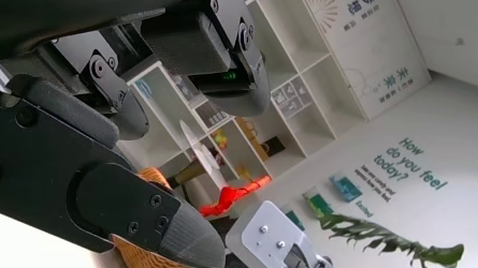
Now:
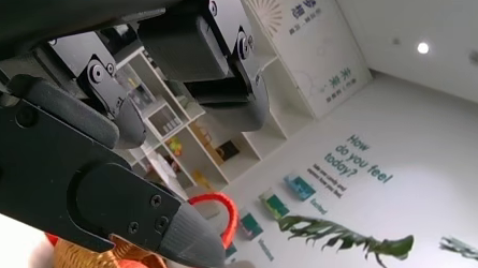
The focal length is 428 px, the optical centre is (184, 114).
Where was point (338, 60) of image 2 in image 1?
[395, 59]
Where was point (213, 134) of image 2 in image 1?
[259, 129]
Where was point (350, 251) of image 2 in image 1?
[393, 255]
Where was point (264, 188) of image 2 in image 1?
[308, 186]
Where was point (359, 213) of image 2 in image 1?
[407, 219]
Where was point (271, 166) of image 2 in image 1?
[316, 165]
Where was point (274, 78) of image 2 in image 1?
[325, 76]
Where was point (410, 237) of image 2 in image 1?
[460, 246]
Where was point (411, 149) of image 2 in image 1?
[470, 156]
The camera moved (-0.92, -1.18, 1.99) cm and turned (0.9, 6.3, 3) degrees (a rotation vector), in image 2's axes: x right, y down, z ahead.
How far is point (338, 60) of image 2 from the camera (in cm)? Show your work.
Same point in image 1: (395, 59)
Lens distortion: small
Corrected for the turn = (395, 59) rotated by (-0.9, -6.3, -3) degrees = (336, 59)
Parallax in x = 336 - 338 = -2 px, too small to triangulate
Estimated depth: about 395.6 cm
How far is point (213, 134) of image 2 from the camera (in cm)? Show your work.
Same point in image 1: (259, 129)
Lens distortion: small
Corrected for the turn = (259, 129) rotated by (-0.9, -6.3, -3) degrees = (212, 133)
Parallax in x = 212 - 213 = -1 px, too small to triangulate
Estimated depth: about 431.0 cm
